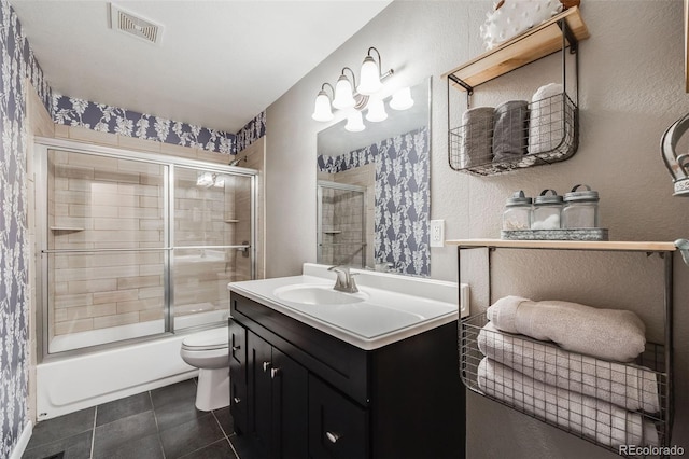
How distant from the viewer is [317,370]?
1010 mm

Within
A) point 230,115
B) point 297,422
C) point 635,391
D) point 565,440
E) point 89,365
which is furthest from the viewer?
point 230,115

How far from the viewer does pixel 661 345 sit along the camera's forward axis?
777mm

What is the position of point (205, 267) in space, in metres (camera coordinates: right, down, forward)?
(-1.43, 0.39, 3.12)

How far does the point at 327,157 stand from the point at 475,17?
1.03 m

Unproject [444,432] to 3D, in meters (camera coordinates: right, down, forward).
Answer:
(0.34, 0.69, 1.04)

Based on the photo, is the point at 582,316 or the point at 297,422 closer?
the point at 582,316

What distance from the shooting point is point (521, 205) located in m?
0.88

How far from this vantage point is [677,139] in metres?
0.62

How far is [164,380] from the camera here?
232cm

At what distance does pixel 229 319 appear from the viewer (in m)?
1.71

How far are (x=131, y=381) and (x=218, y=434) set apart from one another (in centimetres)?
95

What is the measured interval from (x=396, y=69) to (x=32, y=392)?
9.17ft

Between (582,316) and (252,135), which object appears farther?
(252,135)

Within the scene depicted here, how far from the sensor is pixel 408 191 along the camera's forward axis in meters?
1.41

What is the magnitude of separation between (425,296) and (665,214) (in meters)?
0.77

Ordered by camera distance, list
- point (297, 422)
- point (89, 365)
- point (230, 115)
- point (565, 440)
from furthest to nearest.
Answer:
point (230, 115), point (89, 365), point (297, 422), point (565, 440)

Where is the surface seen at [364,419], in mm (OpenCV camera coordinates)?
(54, 511, 820)

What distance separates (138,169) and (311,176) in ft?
6.05

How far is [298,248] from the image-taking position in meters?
2.23

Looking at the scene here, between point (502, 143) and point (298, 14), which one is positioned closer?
point (502, 143)

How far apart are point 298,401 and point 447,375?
535mm

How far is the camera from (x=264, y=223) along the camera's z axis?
2.79 meters
